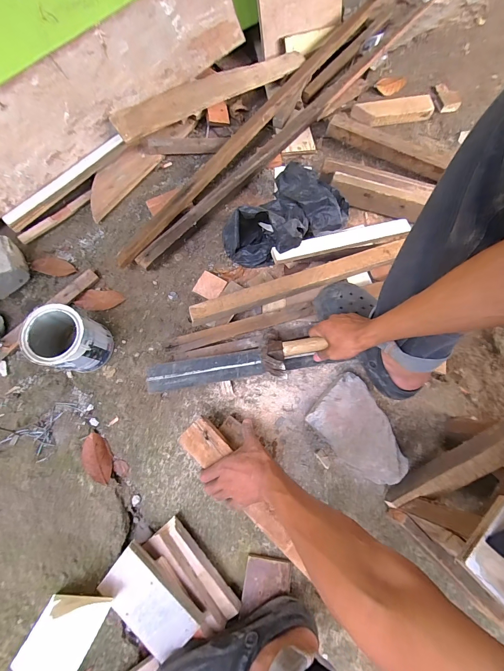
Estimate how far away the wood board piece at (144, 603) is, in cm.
50.2
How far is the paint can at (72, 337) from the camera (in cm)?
58.7
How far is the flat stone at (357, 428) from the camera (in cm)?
60.1
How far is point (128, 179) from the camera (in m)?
0.727
